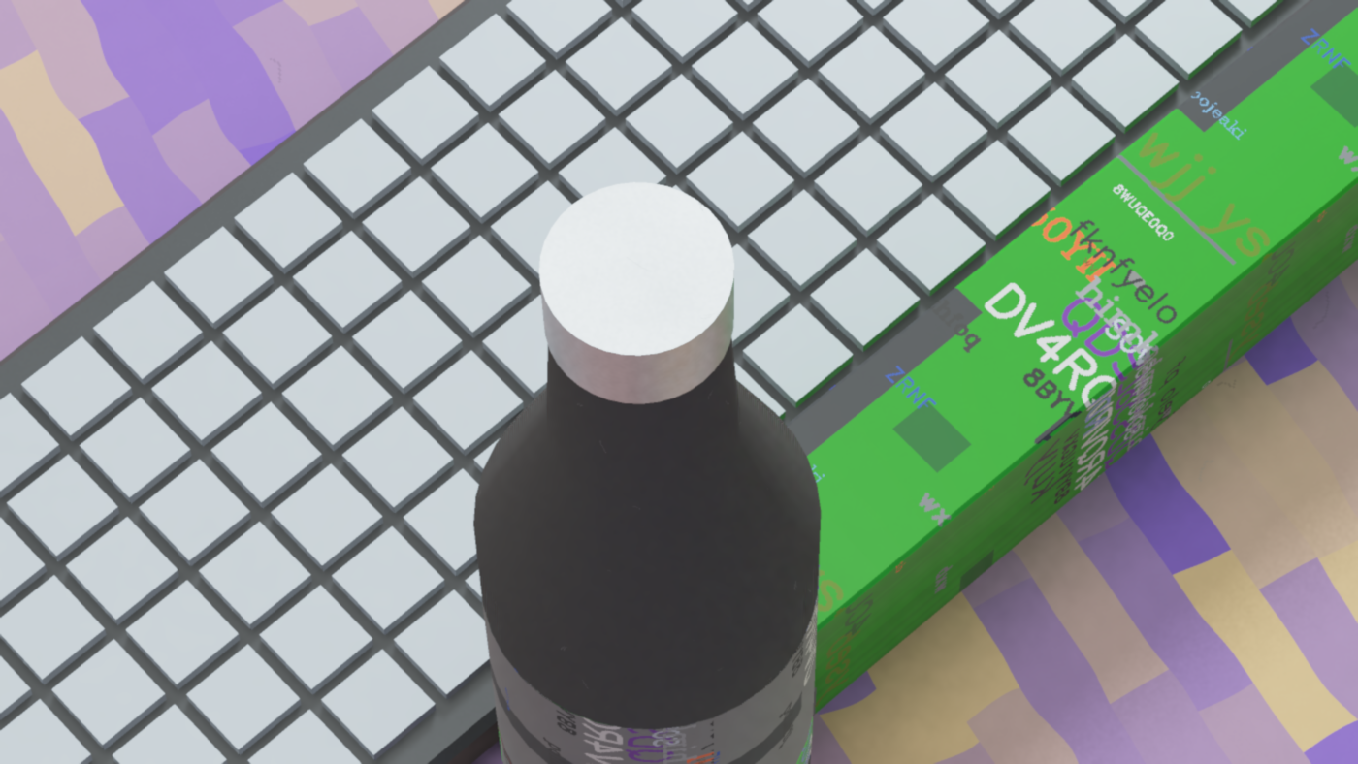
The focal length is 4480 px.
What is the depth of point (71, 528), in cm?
90.5
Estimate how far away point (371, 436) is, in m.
0.913
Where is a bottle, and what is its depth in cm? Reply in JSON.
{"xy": [647, 513], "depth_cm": 73.0}
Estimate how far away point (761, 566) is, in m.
0.752
